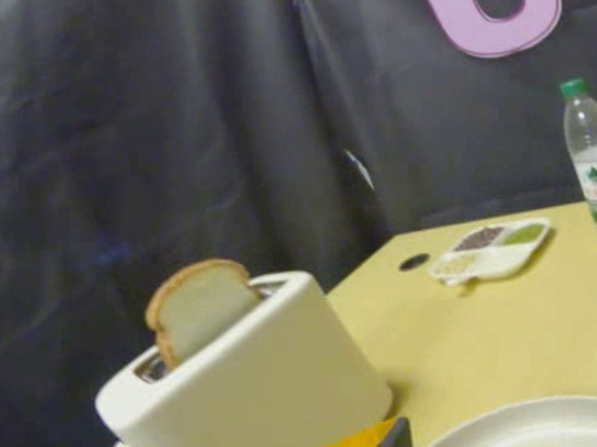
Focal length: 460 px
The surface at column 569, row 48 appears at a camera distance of 676 mm.
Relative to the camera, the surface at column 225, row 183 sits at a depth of 990 mm.
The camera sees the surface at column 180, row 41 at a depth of 958 mm.
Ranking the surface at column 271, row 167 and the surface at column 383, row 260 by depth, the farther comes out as the surface at column 271, row 167.
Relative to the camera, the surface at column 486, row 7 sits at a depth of 766 mm.
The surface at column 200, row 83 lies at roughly 977 mm from the camera.
